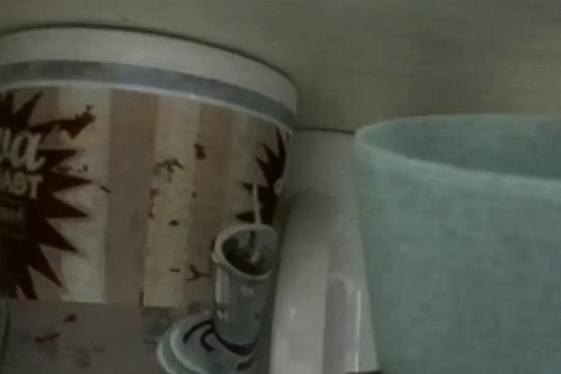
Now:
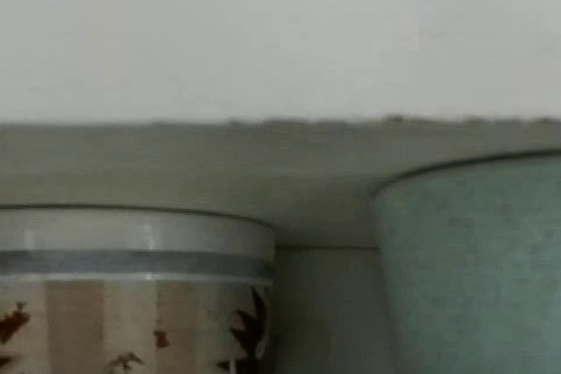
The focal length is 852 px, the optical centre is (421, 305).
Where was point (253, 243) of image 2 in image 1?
[281, 91]
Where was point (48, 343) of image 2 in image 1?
[108, 140]
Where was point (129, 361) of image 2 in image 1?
[173, 165]
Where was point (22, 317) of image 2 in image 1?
[89, 117]
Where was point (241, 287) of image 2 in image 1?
[268, 125]
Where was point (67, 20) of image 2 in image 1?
out of view
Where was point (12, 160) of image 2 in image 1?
out of view
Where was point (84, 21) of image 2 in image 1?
out of view
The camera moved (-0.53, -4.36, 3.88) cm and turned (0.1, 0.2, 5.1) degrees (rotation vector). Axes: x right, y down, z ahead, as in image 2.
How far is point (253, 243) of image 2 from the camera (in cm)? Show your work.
Same point in image 1: (281, 91)
Lens distortion: small
Corrected for the turn = (281, 91) rotated by (-0.1, -0.2, -5.1) degrees = (260, 106)
Disparity in y = 106 - 243 = -137 px
Pixels from centre = 106 - 305 = -199 px
Depth = (focal length * move down - pixels from centre * move ahead) / disparity = (852 * (-4.36) - (-199) * 3.88) / (-137) = (-3714.72 - (-772.12)) / (-137) = -2942.6 / (-137) = 21.5 cm
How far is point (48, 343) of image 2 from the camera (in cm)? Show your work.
Same point in image 1: (108, 140)
Lens distortion: small
Corrected for the turn = (108, 140) rotated by (-0.1, -0.2, -5.1) degrees = (91, 170)
Disparity in y = 170 - 343 = -173 px
Pixels from centre = 170 - 305 = -135 px
Depth = (focal length * move down - pixels from centre * move ahead) / disparity = (852 * (-4.36) - (-135) * 3.88) / (-173) = (-3714.72 - (-523.8)) / (-173) = -3190.92 / (-173) = 18.4 cm
